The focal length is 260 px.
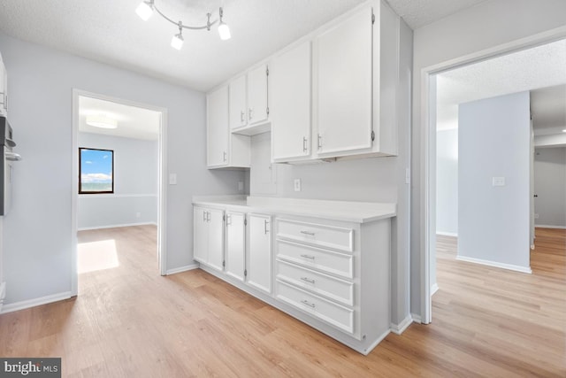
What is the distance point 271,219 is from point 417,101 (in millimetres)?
1528

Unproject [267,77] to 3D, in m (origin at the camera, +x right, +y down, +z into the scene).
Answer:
(-0.15, -1.11, 2.61)

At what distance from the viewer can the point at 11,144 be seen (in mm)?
1824

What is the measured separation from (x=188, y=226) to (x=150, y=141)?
16.2 feet

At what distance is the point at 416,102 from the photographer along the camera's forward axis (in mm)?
2094

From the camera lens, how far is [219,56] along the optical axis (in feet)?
8.45

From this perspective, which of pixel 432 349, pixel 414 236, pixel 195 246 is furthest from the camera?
pixel 195 246

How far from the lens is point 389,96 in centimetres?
187

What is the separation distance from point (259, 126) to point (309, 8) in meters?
1.17

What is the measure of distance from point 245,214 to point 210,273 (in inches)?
45.9

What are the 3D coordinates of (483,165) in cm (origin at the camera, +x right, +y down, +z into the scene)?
(289, -33, 376)

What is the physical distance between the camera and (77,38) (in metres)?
2.27

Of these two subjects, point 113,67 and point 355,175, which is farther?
point 113,67

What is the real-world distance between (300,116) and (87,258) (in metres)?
3.88

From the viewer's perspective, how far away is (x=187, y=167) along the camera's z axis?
3365mm

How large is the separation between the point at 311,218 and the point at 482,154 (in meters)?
3.32

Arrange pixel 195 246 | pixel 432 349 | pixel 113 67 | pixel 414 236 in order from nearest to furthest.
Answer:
pixel 432 349
pixel 414 236
pixel 113 67
pixel 195 246

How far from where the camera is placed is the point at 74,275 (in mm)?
2553

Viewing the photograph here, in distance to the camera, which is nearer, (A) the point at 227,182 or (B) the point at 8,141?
(B) the point at 8,141

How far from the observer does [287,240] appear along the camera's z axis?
2.10m

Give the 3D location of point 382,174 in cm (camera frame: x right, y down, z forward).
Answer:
(78, -11, 205)

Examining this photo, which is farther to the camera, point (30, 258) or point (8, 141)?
point (30, 258)

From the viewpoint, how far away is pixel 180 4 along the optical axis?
6.07ft
